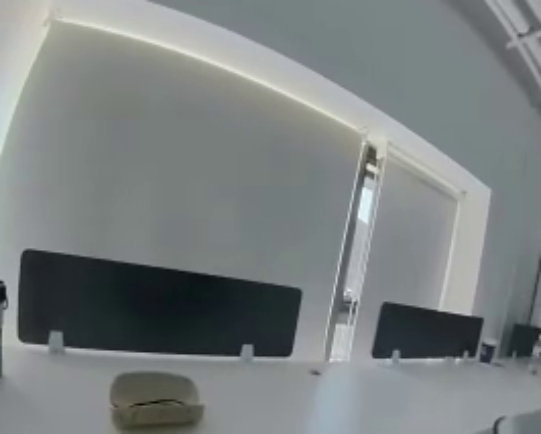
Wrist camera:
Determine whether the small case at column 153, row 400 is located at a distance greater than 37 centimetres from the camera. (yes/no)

Yes.

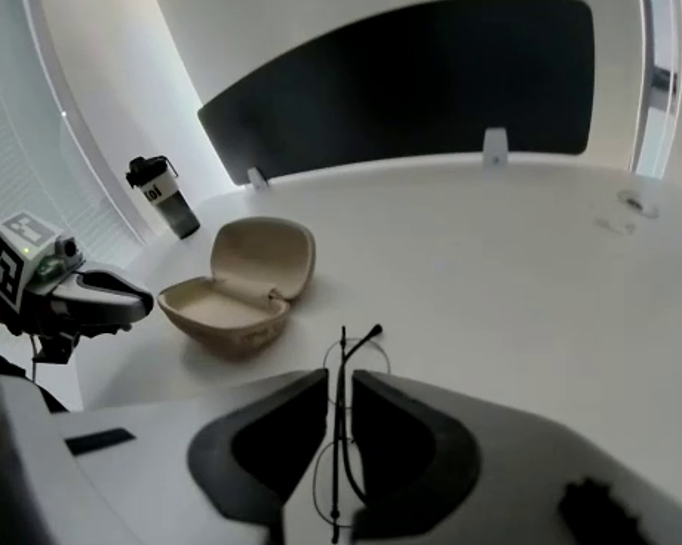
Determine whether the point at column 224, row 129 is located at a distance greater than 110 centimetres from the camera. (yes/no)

No.

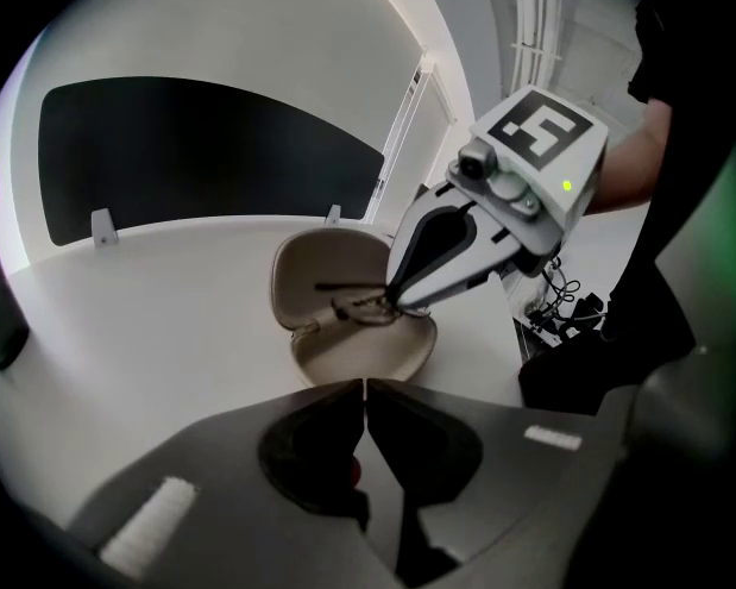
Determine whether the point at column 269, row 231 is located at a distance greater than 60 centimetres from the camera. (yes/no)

No.

